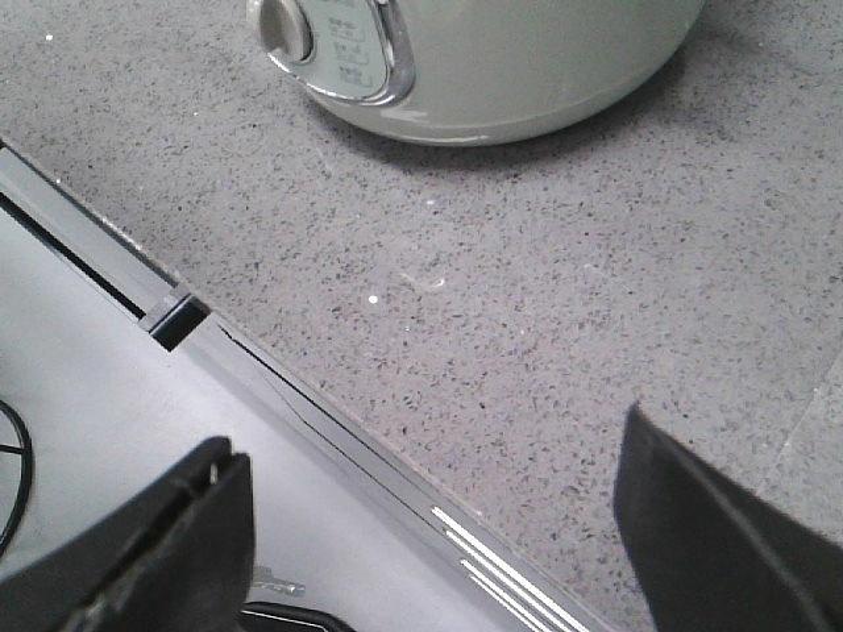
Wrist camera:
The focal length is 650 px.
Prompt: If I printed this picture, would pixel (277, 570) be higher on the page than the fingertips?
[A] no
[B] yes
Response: [A]

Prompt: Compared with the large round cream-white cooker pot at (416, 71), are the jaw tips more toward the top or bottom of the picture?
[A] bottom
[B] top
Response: [A]

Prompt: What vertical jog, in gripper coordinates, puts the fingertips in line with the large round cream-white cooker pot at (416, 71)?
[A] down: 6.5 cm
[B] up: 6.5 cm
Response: [B]

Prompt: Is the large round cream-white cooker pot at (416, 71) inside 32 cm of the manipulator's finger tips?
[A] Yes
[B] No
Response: [A]

